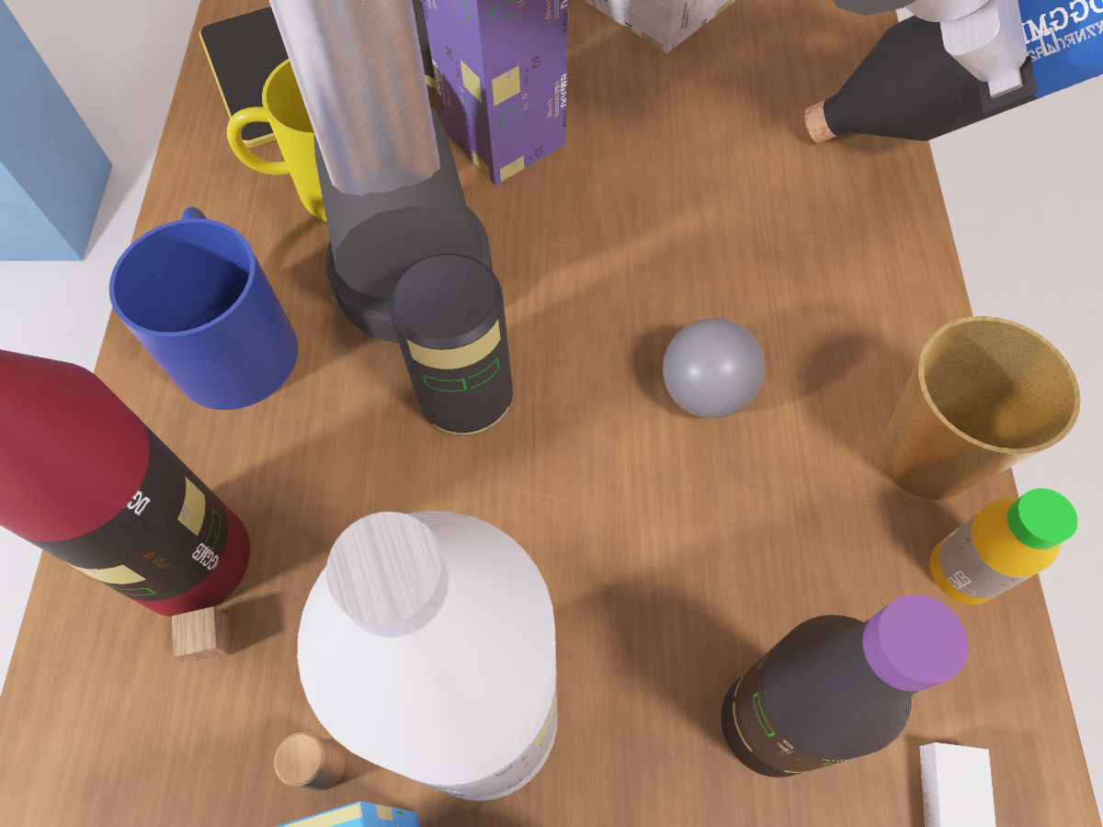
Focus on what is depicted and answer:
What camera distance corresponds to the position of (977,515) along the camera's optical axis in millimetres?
484

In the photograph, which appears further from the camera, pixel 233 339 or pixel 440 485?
pixel 440 485

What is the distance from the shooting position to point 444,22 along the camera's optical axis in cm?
58.7

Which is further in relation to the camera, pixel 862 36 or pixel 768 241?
pixel 862 36

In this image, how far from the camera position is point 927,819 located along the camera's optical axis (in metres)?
0.468

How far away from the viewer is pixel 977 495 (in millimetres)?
558

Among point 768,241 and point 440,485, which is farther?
point 768,241

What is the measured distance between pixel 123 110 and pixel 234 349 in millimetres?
1344

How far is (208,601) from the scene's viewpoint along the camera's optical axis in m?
0.519

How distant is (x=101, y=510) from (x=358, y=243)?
0.214 meters

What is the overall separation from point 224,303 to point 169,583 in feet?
0.759

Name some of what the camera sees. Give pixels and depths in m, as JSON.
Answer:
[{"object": "cup", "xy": [982, 400], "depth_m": 0.545}]

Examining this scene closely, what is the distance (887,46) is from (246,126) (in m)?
0.500

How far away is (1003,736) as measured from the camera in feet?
1.614

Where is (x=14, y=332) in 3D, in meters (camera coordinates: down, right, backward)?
(-0.133, -0.878, -1.390)

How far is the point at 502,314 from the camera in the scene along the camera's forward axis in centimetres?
49.2

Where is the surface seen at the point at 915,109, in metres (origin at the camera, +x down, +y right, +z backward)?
(-0.216, 0.259, -0.604)

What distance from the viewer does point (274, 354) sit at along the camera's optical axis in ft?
1.885
